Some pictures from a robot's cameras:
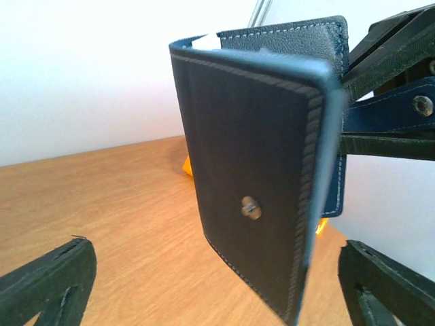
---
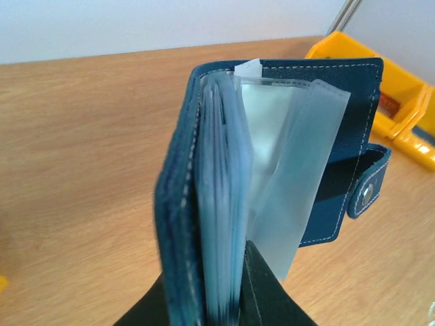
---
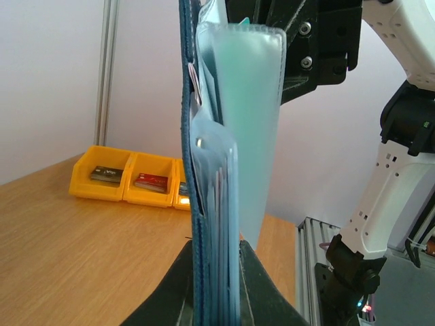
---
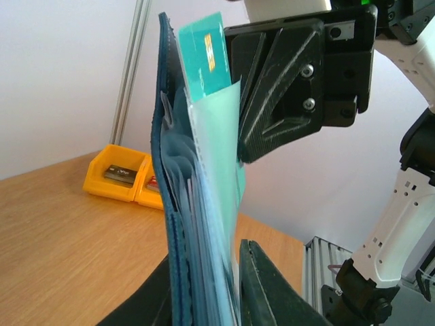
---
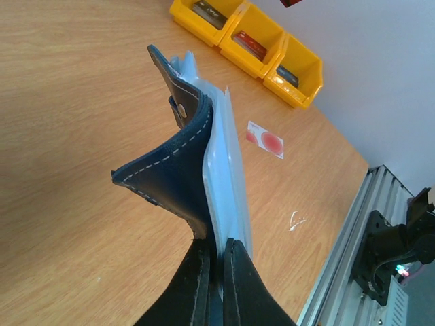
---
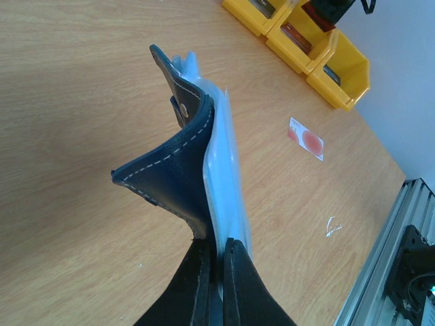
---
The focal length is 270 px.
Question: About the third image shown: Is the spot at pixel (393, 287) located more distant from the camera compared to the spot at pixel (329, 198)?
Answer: No.

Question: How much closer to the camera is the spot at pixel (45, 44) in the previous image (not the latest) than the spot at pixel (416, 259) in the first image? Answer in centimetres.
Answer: 29.6 centimetres.

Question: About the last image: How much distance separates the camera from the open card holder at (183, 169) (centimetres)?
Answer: 8.4 centimetres.

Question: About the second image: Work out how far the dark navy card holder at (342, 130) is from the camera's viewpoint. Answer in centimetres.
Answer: 12.6 centimetres.

